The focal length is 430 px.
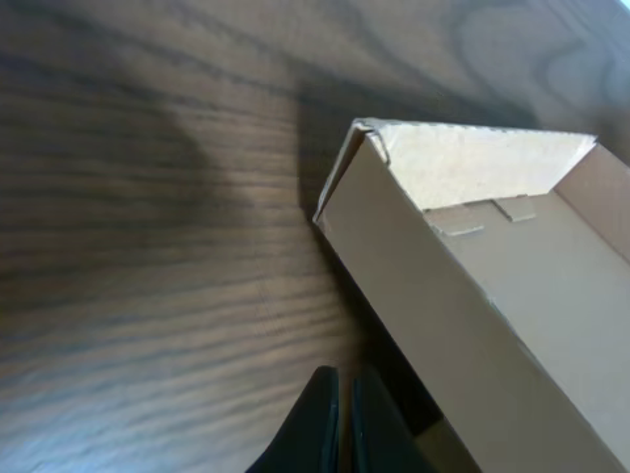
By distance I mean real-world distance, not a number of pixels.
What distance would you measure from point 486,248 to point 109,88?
15.1cm

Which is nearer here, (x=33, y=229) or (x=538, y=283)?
(x=33, y=229)

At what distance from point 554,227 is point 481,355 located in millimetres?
155

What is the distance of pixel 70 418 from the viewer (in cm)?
10.9

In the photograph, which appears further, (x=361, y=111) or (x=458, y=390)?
(x=361, y=111)

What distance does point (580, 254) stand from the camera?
0.216 m

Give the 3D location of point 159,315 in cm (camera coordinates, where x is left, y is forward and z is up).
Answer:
(4.4, 12.3, -2.2)

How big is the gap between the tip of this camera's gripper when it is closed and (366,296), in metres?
0.043

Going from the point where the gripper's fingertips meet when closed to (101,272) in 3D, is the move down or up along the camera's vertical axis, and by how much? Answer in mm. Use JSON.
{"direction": "up", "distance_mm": 24}

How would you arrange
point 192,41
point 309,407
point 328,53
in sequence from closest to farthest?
point 309,407
point 192,41
point 328,53

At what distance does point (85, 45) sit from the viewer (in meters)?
0.112

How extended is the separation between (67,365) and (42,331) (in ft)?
0.034

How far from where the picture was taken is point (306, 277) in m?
0.156

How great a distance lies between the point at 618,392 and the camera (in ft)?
0.500

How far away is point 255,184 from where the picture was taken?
14.3cm

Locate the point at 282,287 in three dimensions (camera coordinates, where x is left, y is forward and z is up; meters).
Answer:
(0.011, 0.150, -0.018)

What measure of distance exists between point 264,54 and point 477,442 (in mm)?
135

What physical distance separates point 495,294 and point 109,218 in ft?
0.442

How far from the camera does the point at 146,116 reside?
4.77 inches

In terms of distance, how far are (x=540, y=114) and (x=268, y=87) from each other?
227 mm

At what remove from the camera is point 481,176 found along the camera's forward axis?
0.615 feet

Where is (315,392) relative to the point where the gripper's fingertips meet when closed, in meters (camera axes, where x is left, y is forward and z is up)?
(0.005, -0.017, 0.005)

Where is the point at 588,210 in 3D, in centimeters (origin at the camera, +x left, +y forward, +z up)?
(-16.5, 24.6, 1.6)

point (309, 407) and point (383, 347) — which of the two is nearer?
point (309, 407)

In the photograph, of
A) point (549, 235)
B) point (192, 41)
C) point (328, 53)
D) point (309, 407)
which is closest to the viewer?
point (309, 407)

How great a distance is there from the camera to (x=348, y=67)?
0.171 meters

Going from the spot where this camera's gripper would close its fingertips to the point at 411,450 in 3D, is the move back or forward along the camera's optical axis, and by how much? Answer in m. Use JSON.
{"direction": "back", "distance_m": 0.037}
